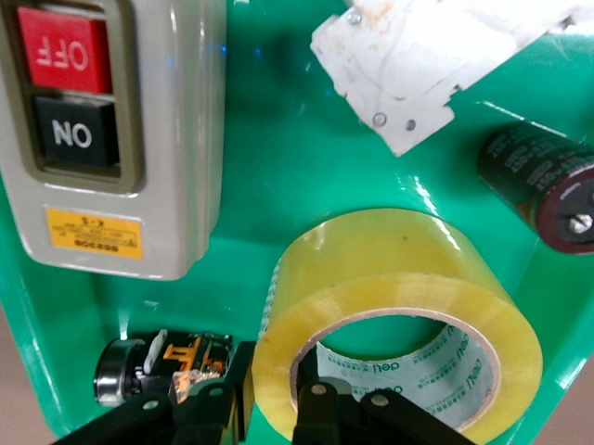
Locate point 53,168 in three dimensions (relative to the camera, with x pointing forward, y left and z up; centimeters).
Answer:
(10.4, 7.2, 1.7)

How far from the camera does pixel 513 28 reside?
94mm

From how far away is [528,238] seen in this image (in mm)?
161

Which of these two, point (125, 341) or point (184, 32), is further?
point (125, 341)

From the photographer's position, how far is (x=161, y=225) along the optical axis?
0.369 ft

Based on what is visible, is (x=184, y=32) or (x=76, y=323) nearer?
(x=184, y=32)

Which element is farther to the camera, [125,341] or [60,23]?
[125,341]

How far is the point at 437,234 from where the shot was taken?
138 millimetres

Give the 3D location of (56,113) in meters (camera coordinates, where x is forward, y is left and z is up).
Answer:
(0.096, 0.066, 0.030)

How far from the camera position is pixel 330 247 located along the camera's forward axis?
136mm

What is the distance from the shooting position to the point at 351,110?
0.141m

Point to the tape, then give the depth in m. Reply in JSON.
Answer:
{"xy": [400, 288], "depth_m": 0.112}

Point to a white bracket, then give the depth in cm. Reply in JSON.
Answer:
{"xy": [418, 55], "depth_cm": 9.8}

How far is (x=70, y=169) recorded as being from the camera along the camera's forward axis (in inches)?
4.09

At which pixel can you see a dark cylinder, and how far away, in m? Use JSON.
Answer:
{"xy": [544, 185], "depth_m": 0.103}

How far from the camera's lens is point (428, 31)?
96 millimetres

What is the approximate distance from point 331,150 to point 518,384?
113 millimetres

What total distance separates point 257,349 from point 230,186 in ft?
0.234

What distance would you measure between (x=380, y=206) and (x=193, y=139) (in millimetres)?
86
